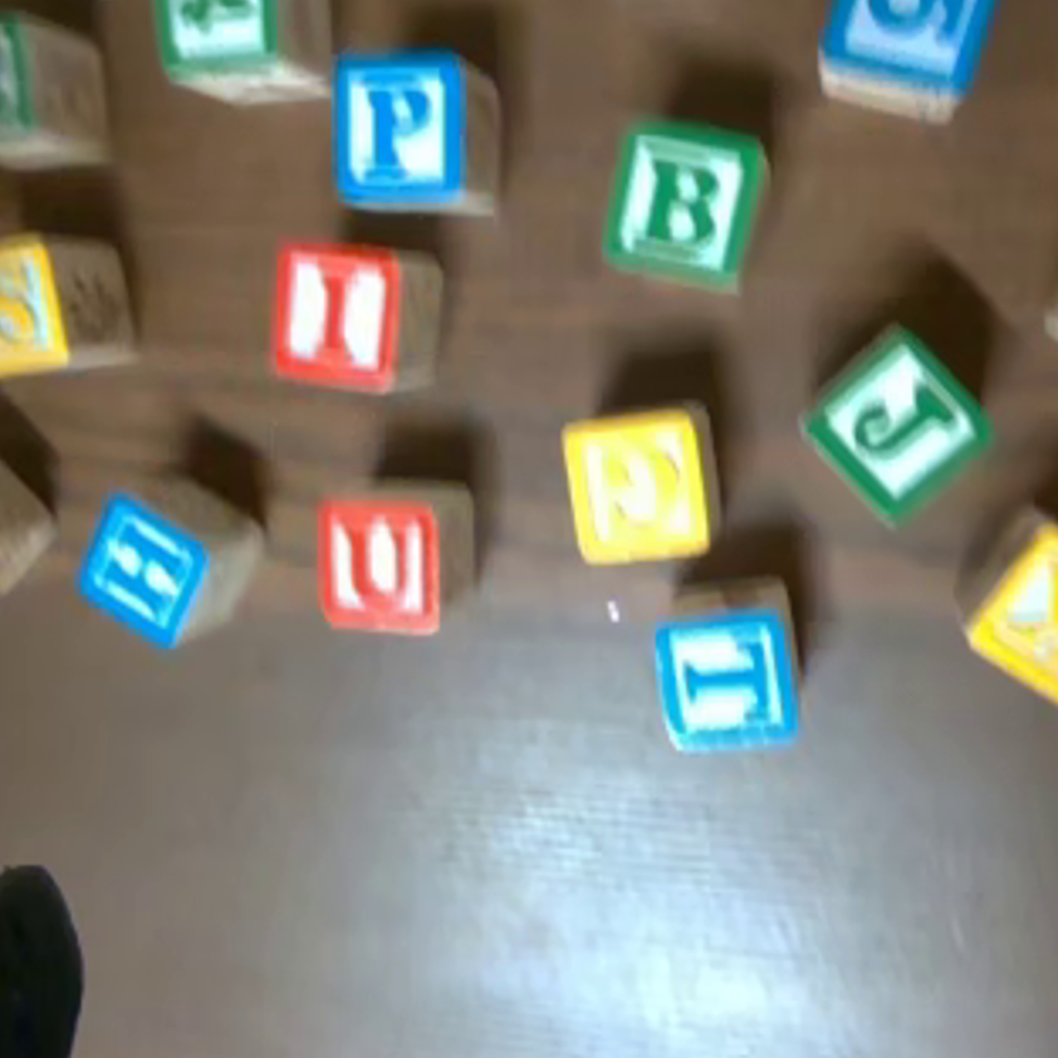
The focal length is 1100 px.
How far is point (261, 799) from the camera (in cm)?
32.1
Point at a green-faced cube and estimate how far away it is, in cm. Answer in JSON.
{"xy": [897, 427], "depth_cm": 23.5}
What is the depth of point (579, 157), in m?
0.268
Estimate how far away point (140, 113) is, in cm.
29.0
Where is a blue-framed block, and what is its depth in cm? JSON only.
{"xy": [890, 38], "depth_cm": 22.2}
